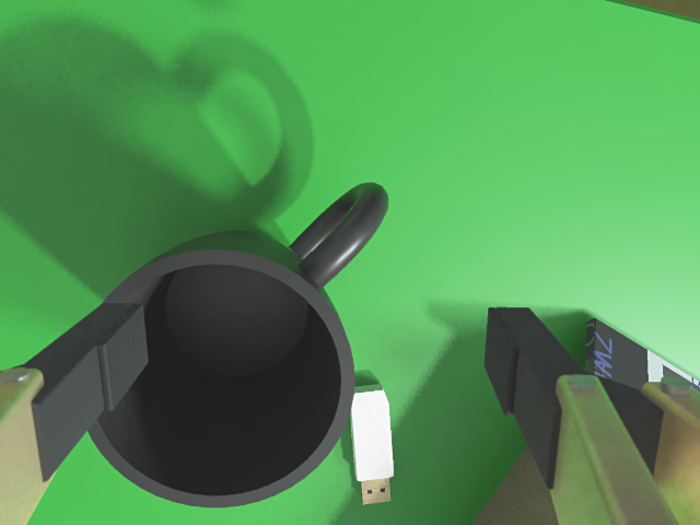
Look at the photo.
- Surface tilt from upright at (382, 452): 90°
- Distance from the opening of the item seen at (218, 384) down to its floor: 2.8 inches
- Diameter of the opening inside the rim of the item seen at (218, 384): 2.6 inches
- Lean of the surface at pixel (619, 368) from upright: 41°
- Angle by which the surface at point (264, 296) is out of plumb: 90°
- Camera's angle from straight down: 14°
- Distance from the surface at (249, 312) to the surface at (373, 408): 2.4 inches
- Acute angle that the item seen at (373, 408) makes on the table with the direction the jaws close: 85°
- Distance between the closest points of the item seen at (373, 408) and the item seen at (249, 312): 0.9 inches
